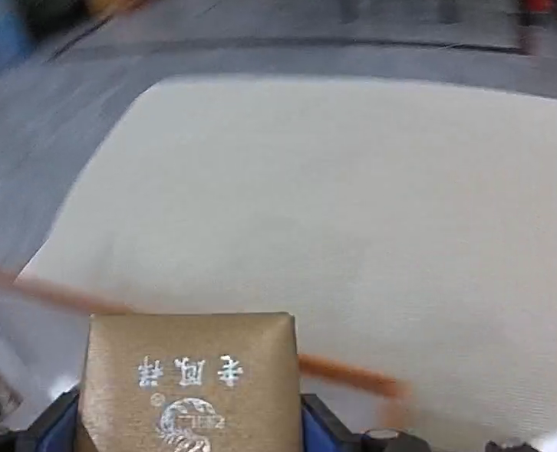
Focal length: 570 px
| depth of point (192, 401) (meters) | 0.11 |
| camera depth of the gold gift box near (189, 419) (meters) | 0.11 |
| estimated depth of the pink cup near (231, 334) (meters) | No pink cup in this image. |
